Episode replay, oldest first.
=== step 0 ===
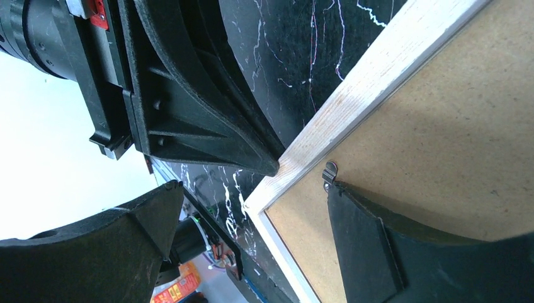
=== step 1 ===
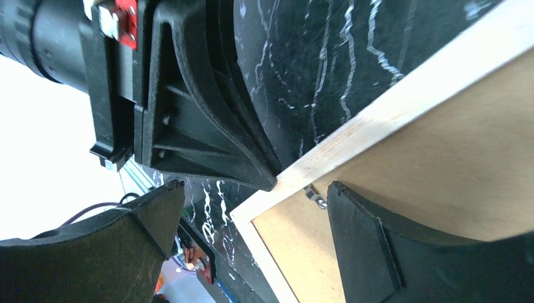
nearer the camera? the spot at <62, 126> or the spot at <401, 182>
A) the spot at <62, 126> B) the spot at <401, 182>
B) the spot at <401, 182>
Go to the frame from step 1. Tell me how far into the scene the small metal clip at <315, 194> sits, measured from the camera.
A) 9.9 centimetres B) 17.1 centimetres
B) 17.1 centimetres
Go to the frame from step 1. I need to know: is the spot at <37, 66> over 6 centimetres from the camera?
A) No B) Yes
B) Yes
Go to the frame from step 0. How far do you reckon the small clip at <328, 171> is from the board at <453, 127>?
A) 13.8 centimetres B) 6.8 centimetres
B) 6.8 centimetres
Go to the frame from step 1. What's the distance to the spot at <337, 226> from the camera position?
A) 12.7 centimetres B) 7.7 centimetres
A) 12.7 centimetres
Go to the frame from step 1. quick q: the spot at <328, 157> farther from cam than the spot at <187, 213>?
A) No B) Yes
A) No
